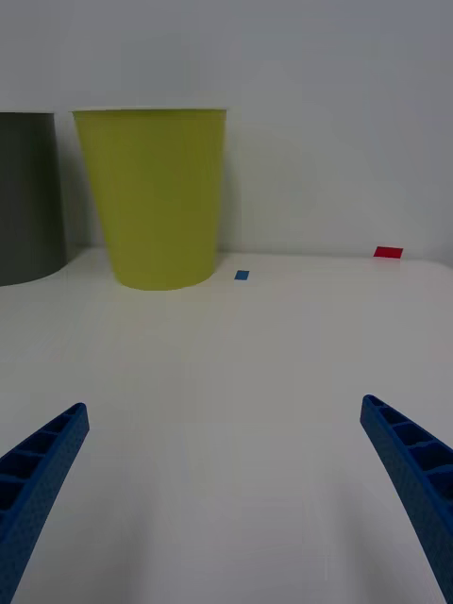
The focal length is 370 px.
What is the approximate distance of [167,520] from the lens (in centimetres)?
22.3

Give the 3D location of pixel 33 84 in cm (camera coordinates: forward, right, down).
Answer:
(58.0, -30.3, -34.6)

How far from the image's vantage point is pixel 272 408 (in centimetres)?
30.9

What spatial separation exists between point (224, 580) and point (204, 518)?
0.036m

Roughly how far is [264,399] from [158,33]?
52.9cm

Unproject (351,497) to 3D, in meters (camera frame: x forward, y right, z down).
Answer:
(0.235, 0.081, 0.125)

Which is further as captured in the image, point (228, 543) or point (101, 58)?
point (101, 58)

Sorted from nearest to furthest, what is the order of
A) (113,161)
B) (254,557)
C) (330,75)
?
(254,557), (113,161), (330,75)

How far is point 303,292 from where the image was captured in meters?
0.513

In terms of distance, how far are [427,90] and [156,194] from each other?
0.408m

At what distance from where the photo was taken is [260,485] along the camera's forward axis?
24.3 cm

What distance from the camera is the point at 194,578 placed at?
0.194m

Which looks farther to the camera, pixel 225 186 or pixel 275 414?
pixel 225 186

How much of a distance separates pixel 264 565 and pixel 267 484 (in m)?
0.051

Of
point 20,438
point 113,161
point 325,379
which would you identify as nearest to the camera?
point 20,438

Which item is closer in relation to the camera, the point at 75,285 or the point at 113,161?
the point at 113,161

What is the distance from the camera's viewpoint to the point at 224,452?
0.879ft

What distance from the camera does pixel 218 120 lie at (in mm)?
454

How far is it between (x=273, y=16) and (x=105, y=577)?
0.626 metres

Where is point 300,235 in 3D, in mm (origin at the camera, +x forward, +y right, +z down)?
(643, 131, -117)

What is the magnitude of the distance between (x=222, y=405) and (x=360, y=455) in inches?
4.47

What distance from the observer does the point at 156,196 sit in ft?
1.495

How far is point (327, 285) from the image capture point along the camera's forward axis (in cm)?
53.6
